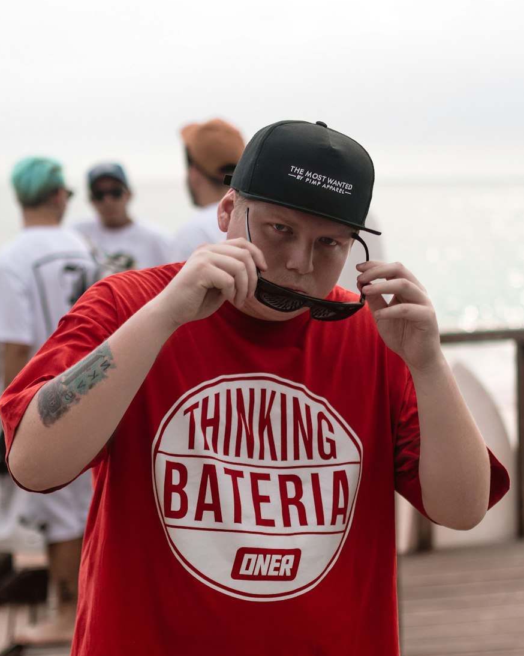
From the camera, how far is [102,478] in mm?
1282

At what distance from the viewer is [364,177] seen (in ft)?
4.02

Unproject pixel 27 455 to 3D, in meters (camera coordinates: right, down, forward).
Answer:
(-0.33, 0.18, 1.07)

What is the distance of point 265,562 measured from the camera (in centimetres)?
120

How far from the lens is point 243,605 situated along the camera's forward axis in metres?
1.20

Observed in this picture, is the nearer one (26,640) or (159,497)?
(159,497)

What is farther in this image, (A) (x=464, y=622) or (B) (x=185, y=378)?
(A) (x=464, y=622)

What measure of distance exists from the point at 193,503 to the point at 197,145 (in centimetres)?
238

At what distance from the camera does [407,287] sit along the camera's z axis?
3.88ft

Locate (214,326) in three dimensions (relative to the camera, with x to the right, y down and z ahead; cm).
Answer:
(-8, 0, 127)

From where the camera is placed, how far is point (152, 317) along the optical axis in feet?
3.50

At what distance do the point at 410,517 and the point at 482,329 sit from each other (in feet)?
3.64

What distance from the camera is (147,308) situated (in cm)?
108

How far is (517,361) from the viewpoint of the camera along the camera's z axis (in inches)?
162

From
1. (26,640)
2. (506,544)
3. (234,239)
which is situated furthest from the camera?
(506,544)

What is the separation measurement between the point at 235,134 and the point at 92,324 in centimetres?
234

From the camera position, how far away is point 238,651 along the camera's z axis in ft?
3.97

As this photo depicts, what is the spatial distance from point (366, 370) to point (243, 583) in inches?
16.2

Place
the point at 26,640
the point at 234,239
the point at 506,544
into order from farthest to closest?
the point at 506,544 > the point at 26,640 > the point at 234,239

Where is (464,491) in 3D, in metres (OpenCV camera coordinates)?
(0.33, 0.27, 1.23)

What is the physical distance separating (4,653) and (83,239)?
1.90m

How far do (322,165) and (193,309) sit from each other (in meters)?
0.31
